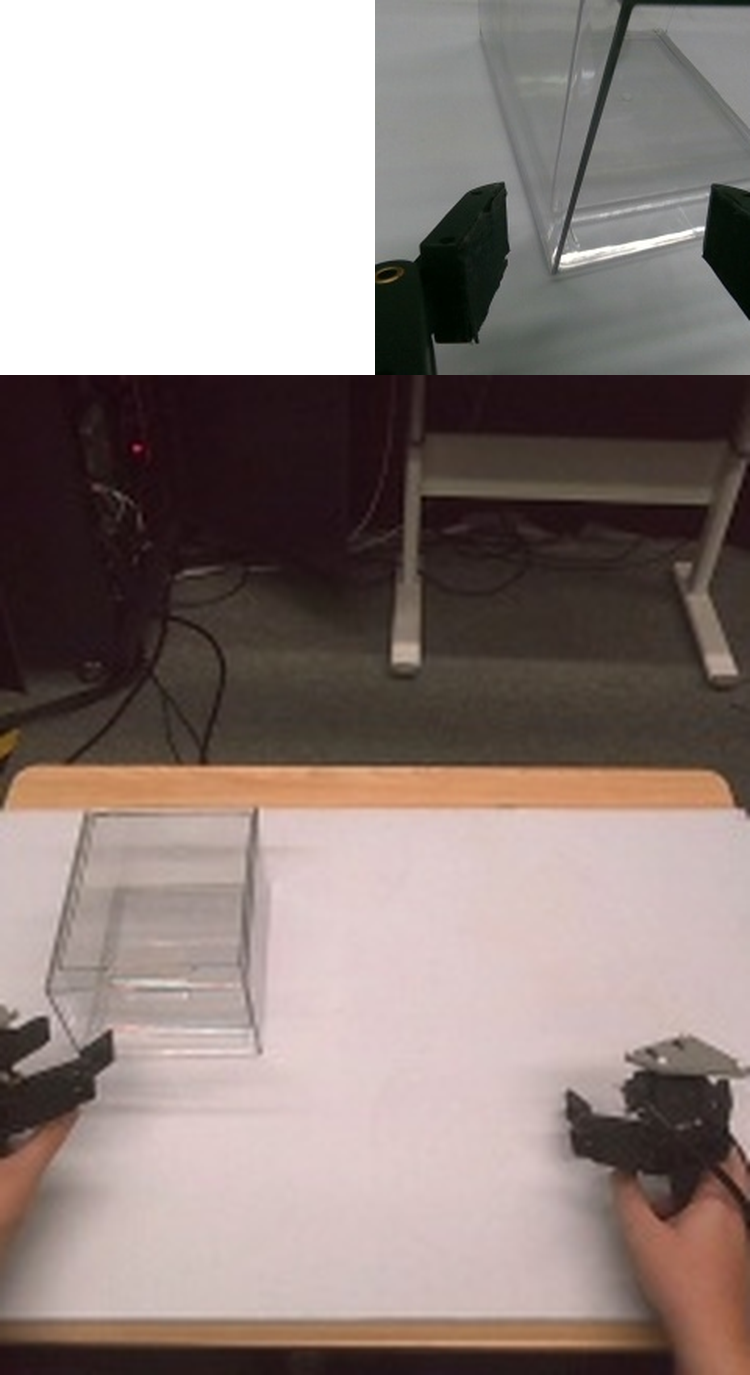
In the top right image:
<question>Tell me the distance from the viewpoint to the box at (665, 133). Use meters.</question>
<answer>About 0.211 m.</answer>
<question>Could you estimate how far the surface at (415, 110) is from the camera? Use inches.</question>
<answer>About 7.7 in.</answer>
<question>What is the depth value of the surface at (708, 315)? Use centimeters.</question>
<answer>About 14.2 cm.</answer>
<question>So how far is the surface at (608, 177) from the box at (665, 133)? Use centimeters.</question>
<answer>About 5.6 cm.</answer>
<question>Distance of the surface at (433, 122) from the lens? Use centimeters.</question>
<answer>About 19.1 cm.</answer>
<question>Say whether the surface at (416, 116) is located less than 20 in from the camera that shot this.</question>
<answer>Yep.</answer>
